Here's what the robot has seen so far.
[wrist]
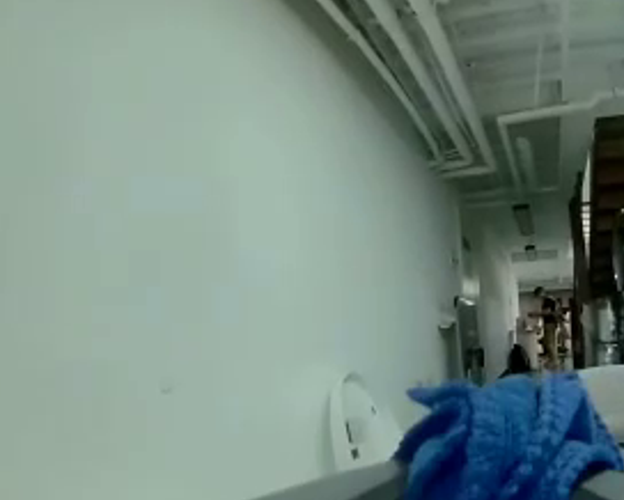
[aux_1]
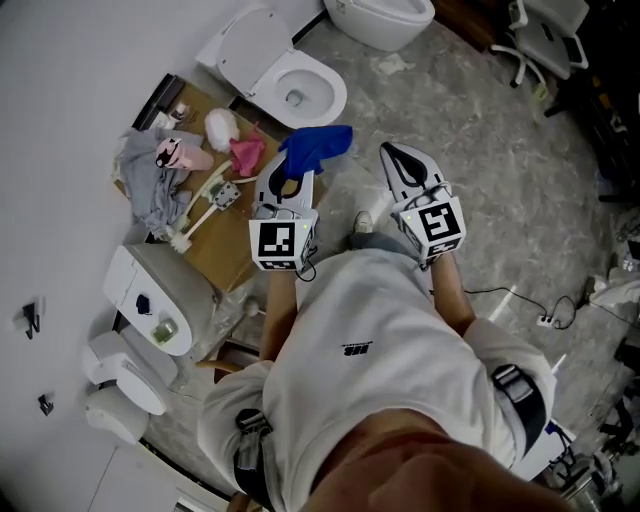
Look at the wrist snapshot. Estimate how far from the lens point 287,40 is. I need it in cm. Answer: 145 cm
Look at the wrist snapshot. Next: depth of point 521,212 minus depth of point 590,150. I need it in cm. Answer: 107 cm
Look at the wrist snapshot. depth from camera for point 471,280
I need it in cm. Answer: 340 cm
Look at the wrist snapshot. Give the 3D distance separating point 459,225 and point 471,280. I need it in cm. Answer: 62 cm
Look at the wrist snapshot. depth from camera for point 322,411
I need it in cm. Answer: 132 cm
